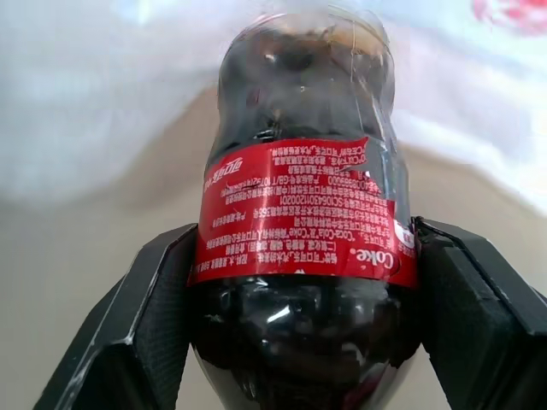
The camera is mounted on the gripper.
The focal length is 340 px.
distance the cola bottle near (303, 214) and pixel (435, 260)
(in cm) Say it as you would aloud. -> Three centimetres.
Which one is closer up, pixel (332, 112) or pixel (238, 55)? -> Pixel (332, 112).
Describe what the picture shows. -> A bottle of dark liquid with a red label sits between two black gripper fingers, with white fabric-like material behind it on a beige surface.
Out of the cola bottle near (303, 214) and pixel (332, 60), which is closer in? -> The cola bottle near (303, 214).
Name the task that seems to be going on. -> Gripping a bottle
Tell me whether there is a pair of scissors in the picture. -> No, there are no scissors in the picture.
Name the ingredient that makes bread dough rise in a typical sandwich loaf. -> Yeast
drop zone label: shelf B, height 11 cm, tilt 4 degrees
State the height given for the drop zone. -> The height given for the drop zone is 11 cm.
